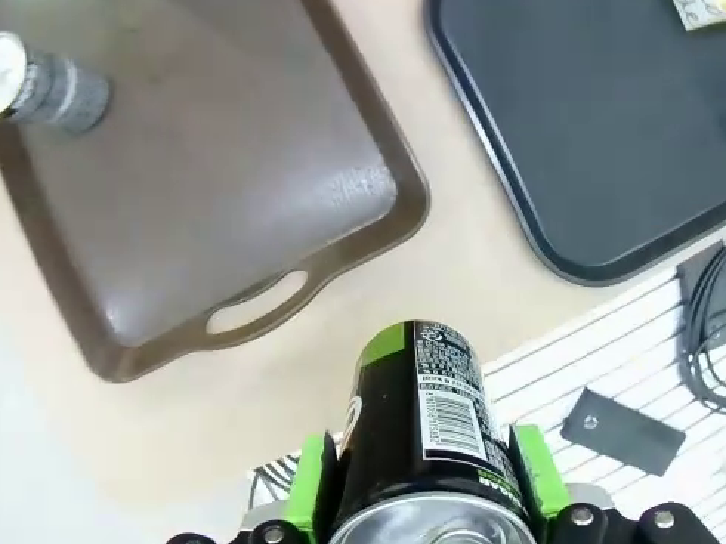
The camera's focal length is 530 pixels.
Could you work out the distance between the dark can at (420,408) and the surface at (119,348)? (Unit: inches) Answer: It's about 13.4 inches.
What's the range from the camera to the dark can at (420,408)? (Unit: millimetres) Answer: Maybe 121 millimetres.
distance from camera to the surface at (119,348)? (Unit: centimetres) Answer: The camera is 39.0 centimetres from the surface at (119,348).
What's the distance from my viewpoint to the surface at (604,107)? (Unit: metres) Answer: 0.353 metres or so.
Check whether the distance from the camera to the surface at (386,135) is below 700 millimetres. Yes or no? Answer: Yes.
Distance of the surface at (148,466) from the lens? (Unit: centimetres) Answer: Around 41.1 centimetres.
